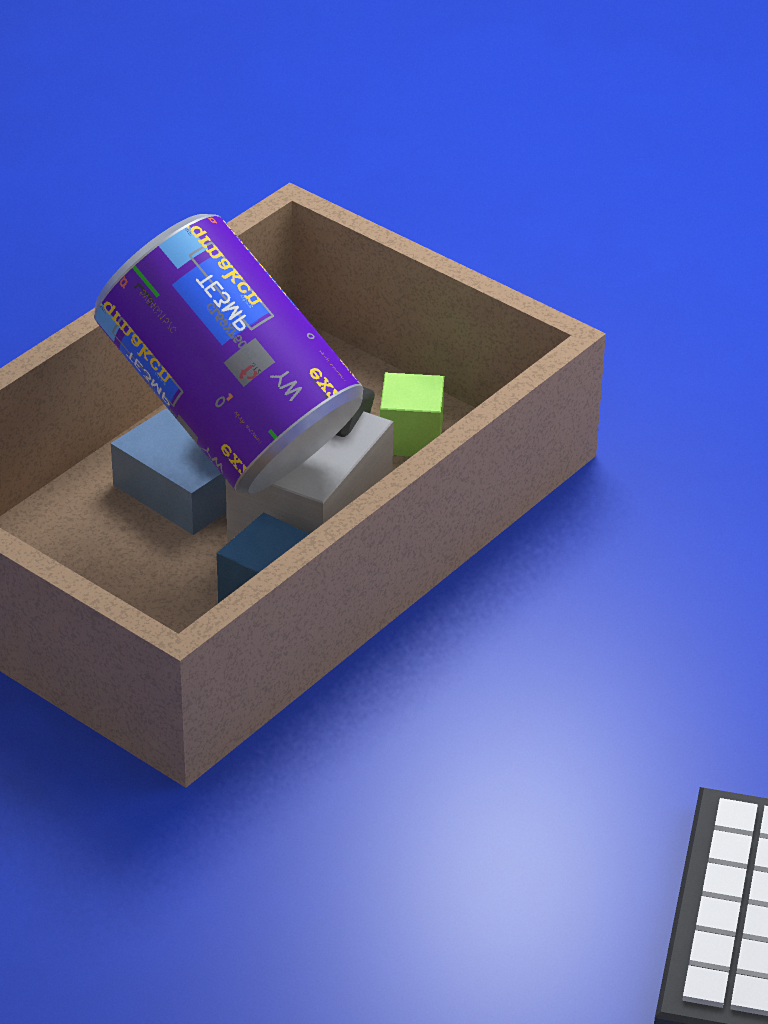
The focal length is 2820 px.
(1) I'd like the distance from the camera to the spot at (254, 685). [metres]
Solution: 1.23m
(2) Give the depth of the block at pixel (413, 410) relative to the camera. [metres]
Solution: 1.37m
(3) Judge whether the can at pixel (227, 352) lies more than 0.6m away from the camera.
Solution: yep
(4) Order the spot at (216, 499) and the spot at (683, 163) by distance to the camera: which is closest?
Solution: the spot at (216, 499)
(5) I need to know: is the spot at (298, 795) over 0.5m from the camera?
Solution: yep
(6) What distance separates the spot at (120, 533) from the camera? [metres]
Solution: 1.34m
